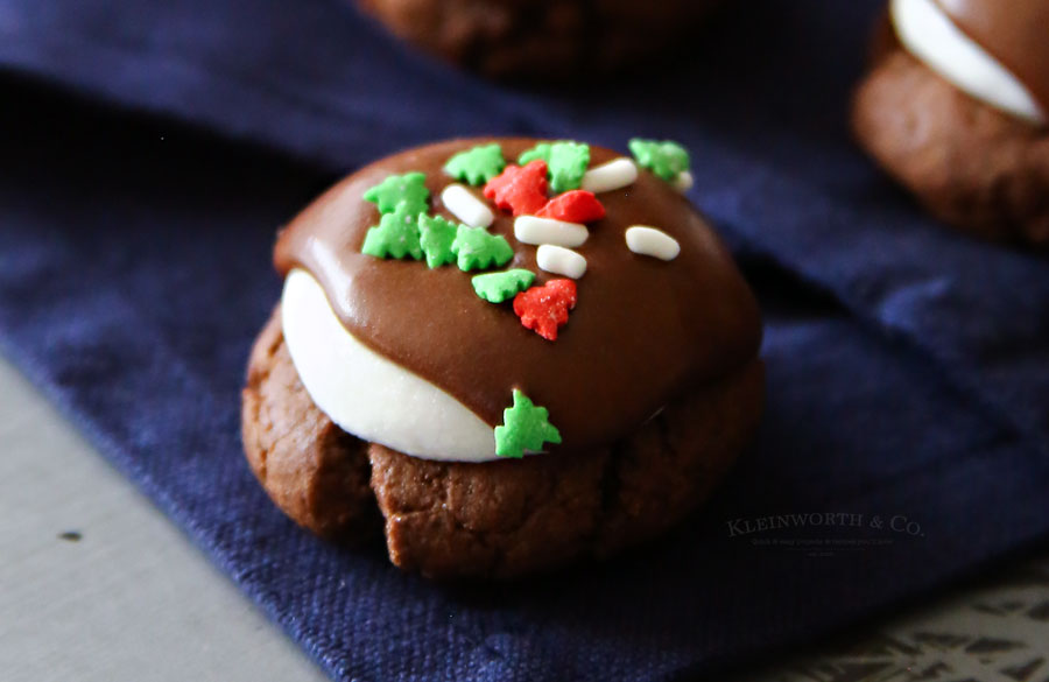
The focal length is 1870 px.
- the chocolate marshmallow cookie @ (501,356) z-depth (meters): 0.186
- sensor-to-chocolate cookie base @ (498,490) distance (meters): 0.190
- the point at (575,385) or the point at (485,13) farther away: point at (485,13)
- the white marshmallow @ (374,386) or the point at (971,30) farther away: point at (971,30)
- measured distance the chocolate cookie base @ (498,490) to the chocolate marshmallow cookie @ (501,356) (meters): 0.014
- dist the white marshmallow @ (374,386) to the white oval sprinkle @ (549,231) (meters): 0.024
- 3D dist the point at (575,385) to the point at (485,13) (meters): 0.099
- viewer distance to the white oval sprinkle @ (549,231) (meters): 0.194
